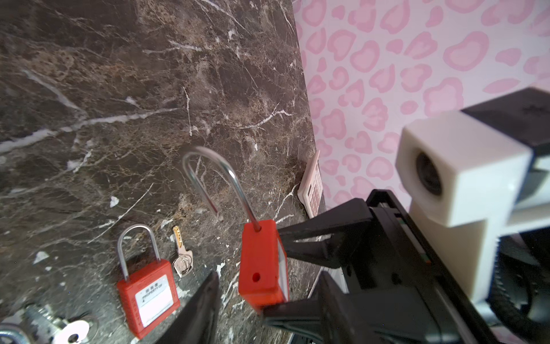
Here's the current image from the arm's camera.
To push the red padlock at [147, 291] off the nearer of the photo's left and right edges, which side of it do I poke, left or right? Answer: right
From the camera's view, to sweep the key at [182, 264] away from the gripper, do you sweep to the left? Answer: yes
